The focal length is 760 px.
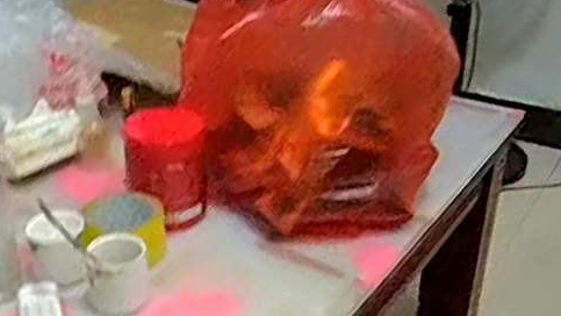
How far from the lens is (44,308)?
0.792 meters

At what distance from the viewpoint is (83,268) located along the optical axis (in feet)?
2.664

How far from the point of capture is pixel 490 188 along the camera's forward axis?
4.710 ft

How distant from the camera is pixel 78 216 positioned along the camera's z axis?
2.872 ft

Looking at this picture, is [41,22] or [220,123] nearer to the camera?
[220,123]

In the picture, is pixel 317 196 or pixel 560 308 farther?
pixel 560 308

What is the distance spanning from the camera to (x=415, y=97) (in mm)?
977

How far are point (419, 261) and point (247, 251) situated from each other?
61.6 centimetres

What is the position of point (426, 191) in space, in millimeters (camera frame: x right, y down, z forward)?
(265, 60, 1377)

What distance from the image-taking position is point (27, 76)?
111.3cm

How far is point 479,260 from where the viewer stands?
152.1 centimetres

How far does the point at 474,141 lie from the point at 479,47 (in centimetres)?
106.7

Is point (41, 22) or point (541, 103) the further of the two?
point (541, 103)

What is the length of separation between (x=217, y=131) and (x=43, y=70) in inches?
12.49

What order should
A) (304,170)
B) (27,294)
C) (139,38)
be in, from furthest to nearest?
(139,38), (304,170), (27,294)

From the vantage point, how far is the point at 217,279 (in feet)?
2.989

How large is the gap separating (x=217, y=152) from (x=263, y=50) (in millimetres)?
143

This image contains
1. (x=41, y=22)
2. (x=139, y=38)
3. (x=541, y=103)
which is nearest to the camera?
(x=41, y=22)

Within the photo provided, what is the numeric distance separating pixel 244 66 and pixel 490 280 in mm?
819

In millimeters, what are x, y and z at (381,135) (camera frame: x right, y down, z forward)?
(127, -28, 959)

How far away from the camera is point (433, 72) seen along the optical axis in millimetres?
1008

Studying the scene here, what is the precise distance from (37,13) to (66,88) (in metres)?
0.134

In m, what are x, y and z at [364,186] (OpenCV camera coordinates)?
(0.104, 0.036, 0.943)
